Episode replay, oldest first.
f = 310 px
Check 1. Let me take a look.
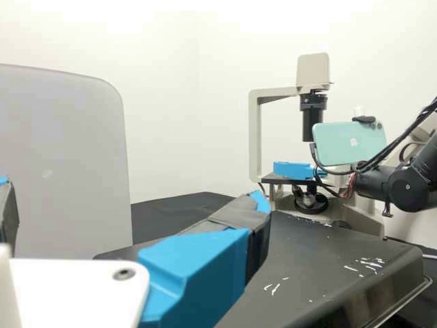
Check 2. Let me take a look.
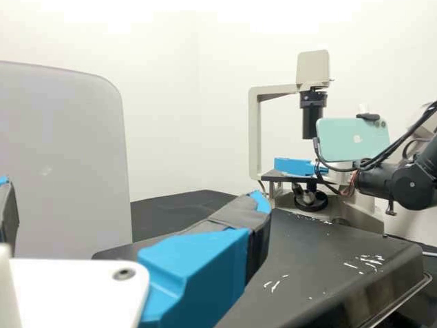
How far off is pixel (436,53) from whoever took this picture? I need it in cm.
around 73.3 cm
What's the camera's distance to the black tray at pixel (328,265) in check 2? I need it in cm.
around 35.0 cm
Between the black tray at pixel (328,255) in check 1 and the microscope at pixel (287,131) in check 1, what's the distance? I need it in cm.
around 73.4 cm
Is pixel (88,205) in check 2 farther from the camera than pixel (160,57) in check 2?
no
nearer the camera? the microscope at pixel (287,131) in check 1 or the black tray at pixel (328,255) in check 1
the black tray
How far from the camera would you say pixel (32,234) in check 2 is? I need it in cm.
around 38.2 cm
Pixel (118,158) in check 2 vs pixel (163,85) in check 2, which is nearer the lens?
pixel (118,158) in check 2
